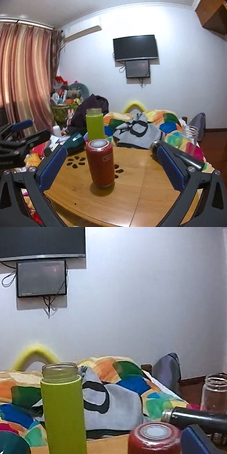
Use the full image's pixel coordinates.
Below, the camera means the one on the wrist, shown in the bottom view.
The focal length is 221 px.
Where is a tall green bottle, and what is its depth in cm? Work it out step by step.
Position in the image: (64, 419)
Opposite edges: (44, 421), (84, 418)
Apparent span = √((84 - 44)² + (421 - 418)²) = 40 px
Real span ≈ 6.0 cm
Depth = focal length × real span / apparent span = 221 × 6.0 / 40 = 33.1 cm
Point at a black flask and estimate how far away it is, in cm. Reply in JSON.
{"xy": [212, 426], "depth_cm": 36.0}
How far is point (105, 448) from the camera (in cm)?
41.1
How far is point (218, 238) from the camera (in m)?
1.94
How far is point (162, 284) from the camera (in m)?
1.93
